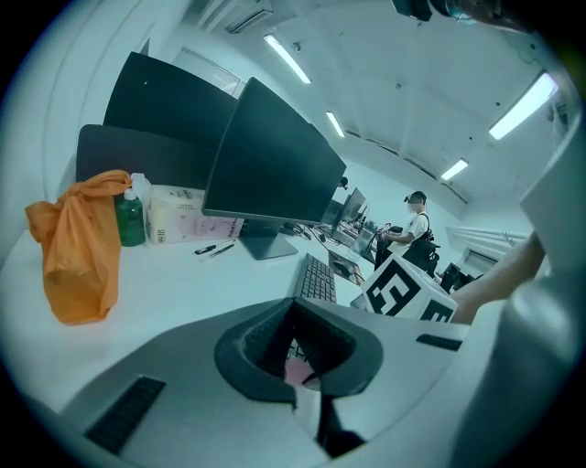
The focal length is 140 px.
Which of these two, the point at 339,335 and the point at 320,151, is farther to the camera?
the point at 320,151

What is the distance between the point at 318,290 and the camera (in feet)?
1.270

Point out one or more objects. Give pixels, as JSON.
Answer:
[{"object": "orange bag", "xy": [79, 246]}, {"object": "green bottle", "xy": [132, 219]}, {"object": "pink cloth", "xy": [298, 373]}, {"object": "person", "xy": [417, 234]}]

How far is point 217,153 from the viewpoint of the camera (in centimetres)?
24.2

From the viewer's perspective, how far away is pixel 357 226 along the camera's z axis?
2.377 metres

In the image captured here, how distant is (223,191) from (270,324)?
1.001 ft

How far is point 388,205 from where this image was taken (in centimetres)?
405.6

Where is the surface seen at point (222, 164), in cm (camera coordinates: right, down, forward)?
(-15.0, -14.4, 26.1)

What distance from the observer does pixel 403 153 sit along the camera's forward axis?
349.4 centimetres

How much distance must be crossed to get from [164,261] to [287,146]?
0.422 metres

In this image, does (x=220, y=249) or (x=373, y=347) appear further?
(x=220, y=249)

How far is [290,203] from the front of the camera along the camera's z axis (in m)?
0.475

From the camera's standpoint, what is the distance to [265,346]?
67 millimetres

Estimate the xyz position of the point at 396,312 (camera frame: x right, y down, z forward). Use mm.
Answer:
(88, 68, 91)

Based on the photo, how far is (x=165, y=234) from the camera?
0.909ft

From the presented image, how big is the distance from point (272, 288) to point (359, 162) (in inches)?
213.38

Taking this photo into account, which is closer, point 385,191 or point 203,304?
point 203,304

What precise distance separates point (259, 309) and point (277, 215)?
391 millimetres
